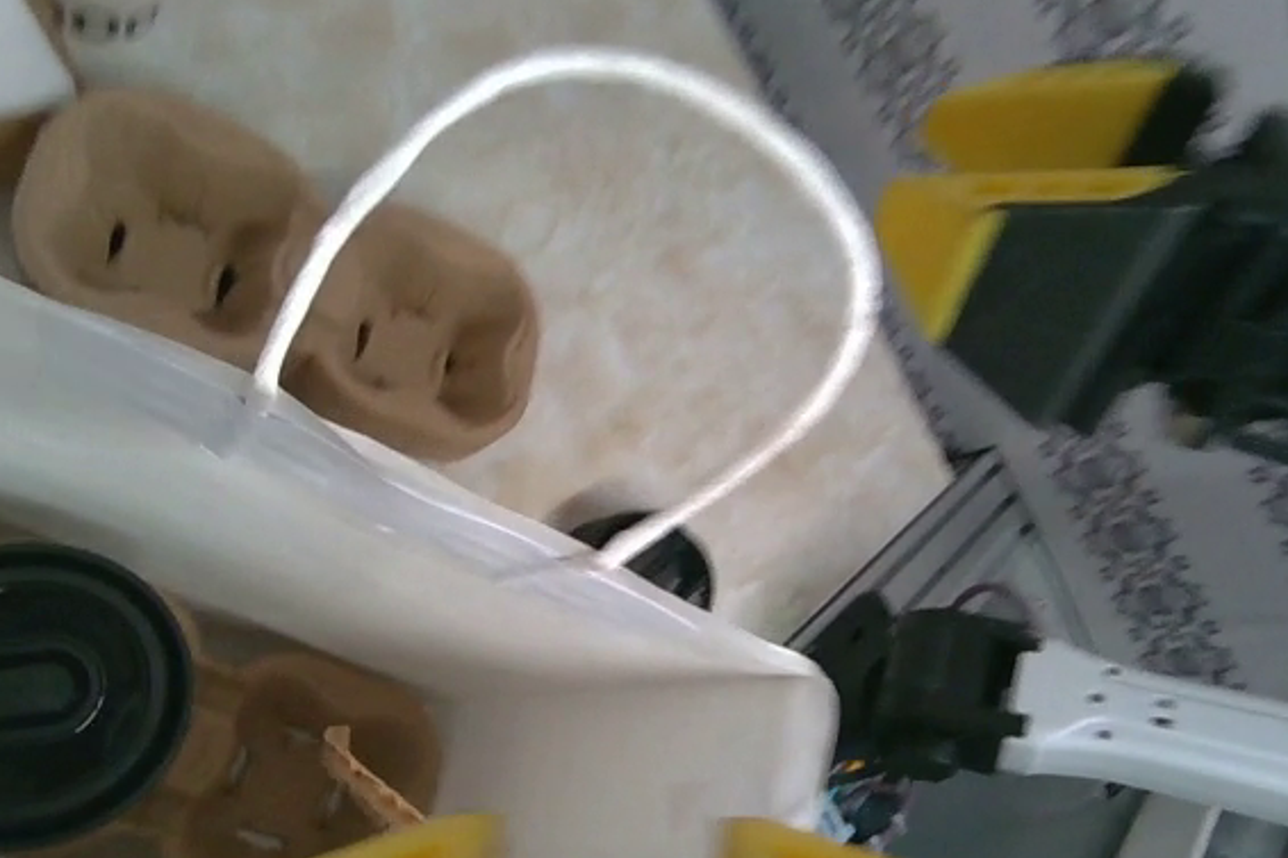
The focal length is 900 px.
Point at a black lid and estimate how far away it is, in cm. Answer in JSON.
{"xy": [28, 695], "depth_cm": 24.8}
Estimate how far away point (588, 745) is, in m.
0.290
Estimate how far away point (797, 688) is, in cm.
22.4
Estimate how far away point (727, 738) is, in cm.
23.8
